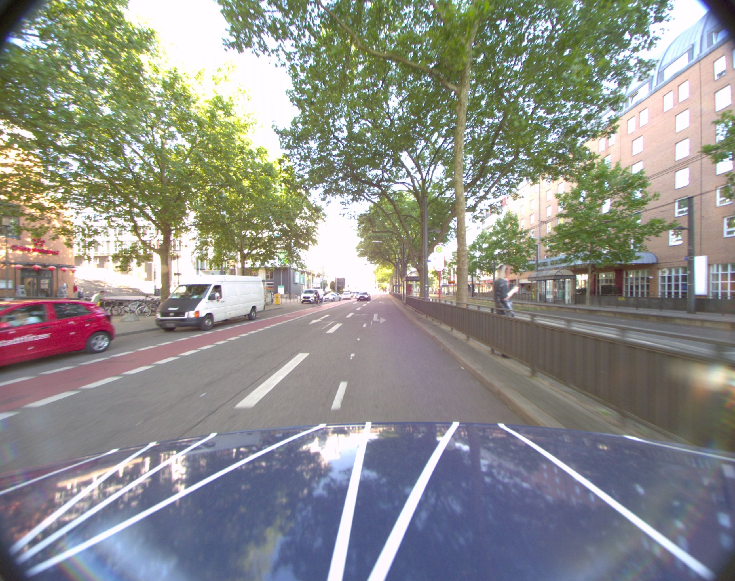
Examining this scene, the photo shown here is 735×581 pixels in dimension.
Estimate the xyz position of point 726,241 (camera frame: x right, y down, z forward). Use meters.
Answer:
(30.12, -4.39, 21.72)

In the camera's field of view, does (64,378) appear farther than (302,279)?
No

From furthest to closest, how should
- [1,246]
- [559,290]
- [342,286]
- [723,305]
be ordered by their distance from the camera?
[342,286] > [1,246] > [559,290] > [723,305]

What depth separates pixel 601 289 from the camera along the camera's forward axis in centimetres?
3438

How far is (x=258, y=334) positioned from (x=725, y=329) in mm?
18417

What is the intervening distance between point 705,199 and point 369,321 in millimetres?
33261

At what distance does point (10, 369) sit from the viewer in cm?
527

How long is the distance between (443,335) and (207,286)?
10.2 m

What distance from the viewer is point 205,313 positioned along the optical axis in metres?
10.9

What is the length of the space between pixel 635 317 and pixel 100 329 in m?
22.5

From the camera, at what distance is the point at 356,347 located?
766 centimetres

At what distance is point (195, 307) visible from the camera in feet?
34.3

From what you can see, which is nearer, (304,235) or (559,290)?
(559,290)

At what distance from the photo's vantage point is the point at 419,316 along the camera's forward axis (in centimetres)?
1397

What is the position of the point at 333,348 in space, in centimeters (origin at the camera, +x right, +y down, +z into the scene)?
(-103, 161, 752)

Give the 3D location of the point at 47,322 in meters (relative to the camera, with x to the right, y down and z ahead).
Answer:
(-7.43, 0.67, 5.97)

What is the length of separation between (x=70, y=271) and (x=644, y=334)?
4984cm

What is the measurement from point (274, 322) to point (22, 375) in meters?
9.03

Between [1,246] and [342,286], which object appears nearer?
[1,246]

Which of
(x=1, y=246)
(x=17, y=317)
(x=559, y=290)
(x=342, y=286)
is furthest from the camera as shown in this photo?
(x=342, y=286)

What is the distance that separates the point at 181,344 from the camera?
8.57 meters

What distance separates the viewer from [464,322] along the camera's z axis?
6.84m

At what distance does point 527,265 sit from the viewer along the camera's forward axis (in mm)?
32367
